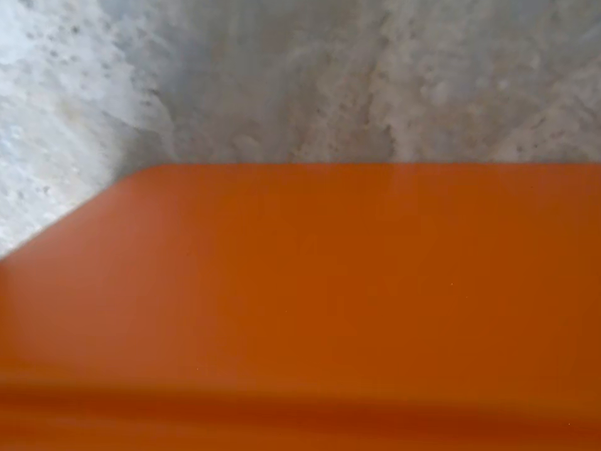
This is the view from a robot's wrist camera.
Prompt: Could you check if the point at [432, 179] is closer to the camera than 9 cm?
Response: Yes

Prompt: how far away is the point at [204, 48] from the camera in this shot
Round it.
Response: 7 cm

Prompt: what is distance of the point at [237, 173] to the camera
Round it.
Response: 7 cm

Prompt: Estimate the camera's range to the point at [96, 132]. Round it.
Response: 8 cm

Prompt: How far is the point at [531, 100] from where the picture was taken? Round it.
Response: 7 cm

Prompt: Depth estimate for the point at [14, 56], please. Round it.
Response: 8 cm

